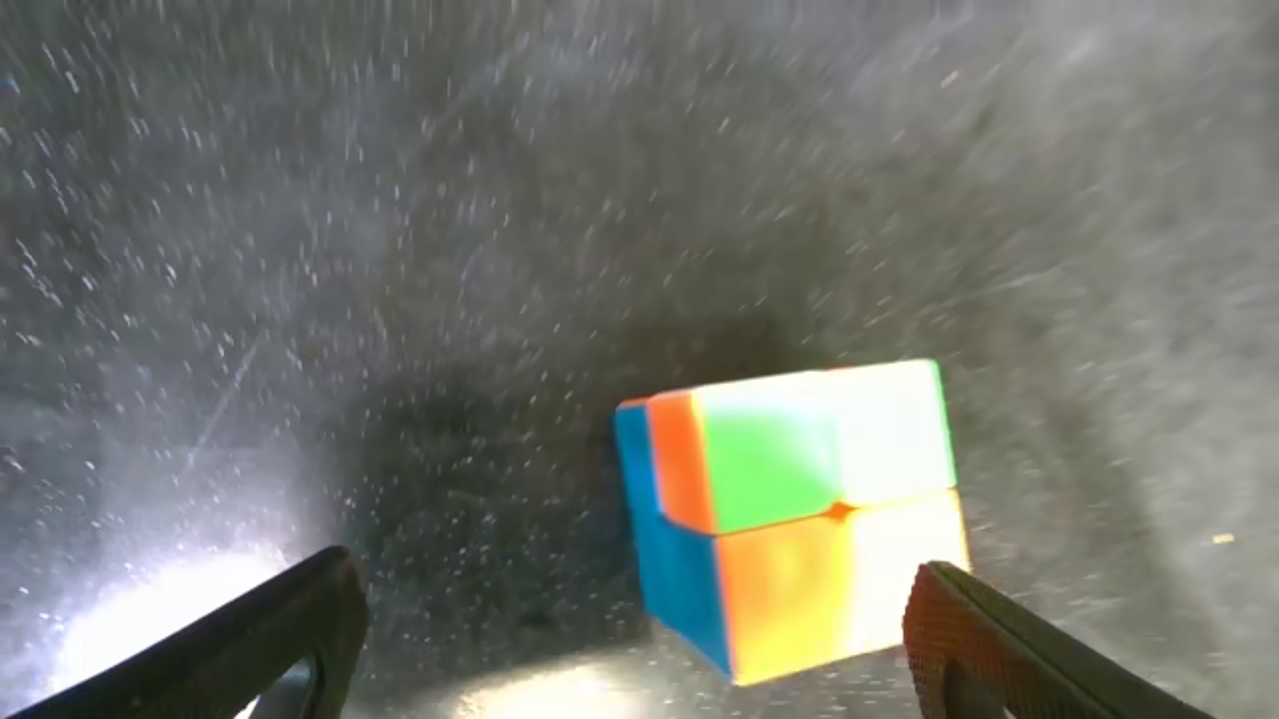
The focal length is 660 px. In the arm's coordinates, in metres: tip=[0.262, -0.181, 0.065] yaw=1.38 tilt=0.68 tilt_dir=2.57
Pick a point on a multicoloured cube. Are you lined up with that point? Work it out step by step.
Multicoloured cube: pixel (788, 514)
Going straight down, the gripper lands at: (569, 525)
Offset right in the image: about 0.028 m
Offset up in the image: about 0.007 m
Image right, in the arm's axes = (cos(yaw), sin(yaw)) = (cos(1.38), sin(1.38)) = (0.190, 0.982)
Image up, in the arm's axes = (-sin(yaw), cos(yaw)) = (-0.982, 0.190)
Move = offset right * image right + offset up * image up = 0.028 * (0.190, 0.982) + 0.007 * (-0.982, 0.190) = (-0.002, 0.029) m
New position = tip + move = (0.262, -0.181) + (-0.002, 0.029) = (0.260, -0.152) m
Distance to move = sqrt((-0.002)^2 + 0.029^2) = 0.029 m
Lined up (within 0.02 m)? 0.029 >= 0.02, so no
